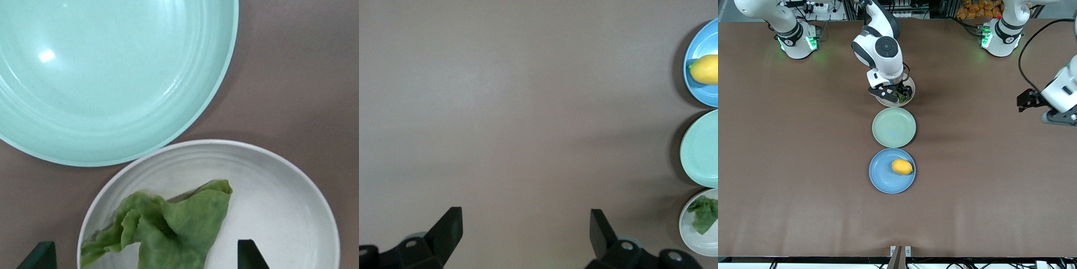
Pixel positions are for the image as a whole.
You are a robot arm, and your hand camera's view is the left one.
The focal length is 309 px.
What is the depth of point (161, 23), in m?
0.212
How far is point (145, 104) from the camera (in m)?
0.222
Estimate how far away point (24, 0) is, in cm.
21.1
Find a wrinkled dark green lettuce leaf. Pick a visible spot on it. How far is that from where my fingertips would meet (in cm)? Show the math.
Where the fingertips would meet: at (147, 244), depth ≈ 16.4 cm
Wrinkled dark green lettuce leaf: at (166, 247), depth ≈ 22.6 cm
Forward = object depth - fingertip depth = 22.6 - 16.4 = 6.2 cm
Right of the fingertips ≈ 1.0 cm
Down from the fingertips ≈ 2.5 cm
Straight-line distance = √(forward² + right² + down²) = √(6.2² + 1.0² + 2.5²) = 6.8 cm
